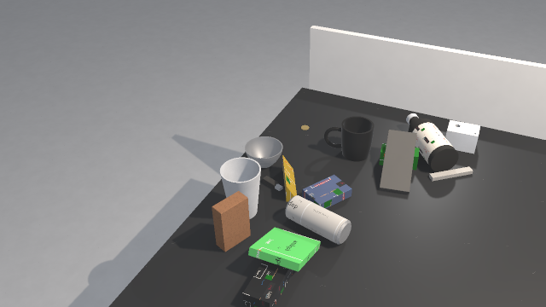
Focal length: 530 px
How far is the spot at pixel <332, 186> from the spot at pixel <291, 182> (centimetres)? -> 9 cm.
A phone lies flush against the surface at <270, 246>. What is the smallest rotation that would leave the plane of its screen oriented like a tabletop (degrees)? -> 23 deg.
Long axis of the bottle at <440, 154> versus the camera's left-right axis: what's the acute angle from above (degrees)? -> 78 deg.
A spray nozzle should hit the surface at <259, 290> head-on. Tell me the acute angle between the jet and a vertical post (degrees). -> 0 deg.
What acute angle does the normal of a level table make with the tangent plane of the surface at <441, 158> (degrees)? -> 0 deg.
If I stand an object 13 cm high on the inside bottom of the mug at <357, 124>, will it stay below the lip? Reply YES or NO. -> NO.
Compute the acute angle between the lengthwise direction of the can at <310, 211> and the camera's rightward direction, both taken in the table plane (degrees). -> 39 deg.
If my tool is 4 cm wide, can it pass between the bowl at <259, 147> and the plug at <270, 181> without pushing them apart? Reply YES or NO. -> NO.
